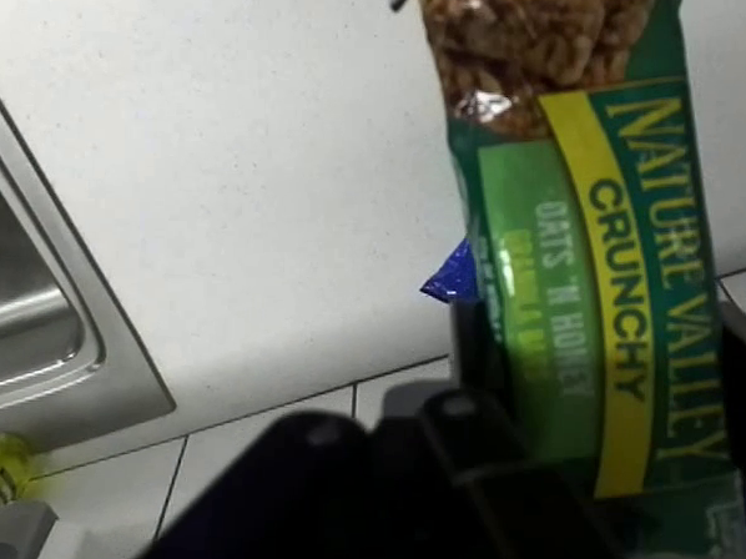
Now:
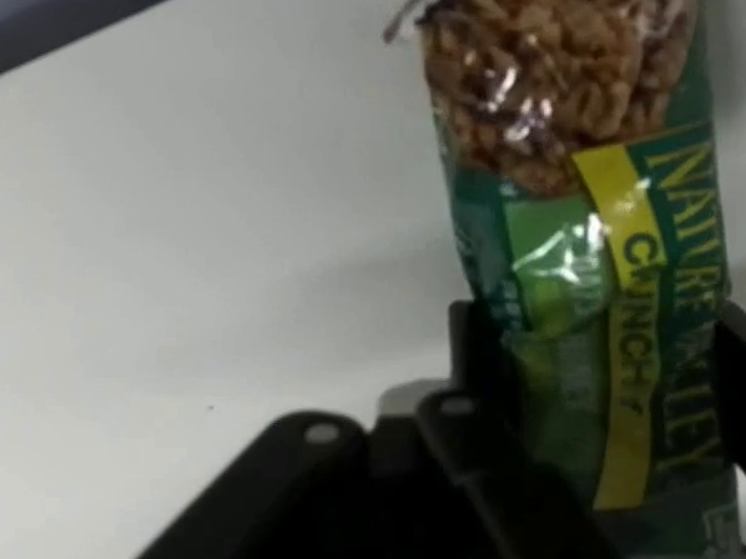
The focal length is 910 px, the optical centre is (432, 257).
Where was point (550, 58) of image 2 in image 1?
moved
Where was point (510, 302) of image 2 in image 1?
moved
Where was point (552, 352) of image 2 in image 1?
moved
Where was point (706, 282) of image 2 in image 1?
moved
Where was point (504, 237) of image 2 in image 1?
moved
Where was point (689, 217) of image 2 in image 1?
moved
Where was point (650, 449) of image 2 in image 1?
moved
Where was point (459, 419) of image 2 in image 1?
on the gripper
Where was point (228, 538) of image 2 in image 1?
on the gripper
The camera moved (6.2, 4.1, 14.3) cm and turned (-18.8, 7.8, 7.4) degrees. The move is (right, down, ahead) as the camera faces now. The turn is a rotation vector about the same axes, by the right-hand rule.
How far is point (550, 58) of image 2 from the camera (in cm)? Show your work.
Same point in image 1: it moved, so can't triangulate
Depth ≈ 13.6 cm
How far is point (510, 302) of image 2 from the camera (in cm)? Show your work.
Same point in image 1: it moved, so can't triangulate
Depth ≈ 14.5 cm
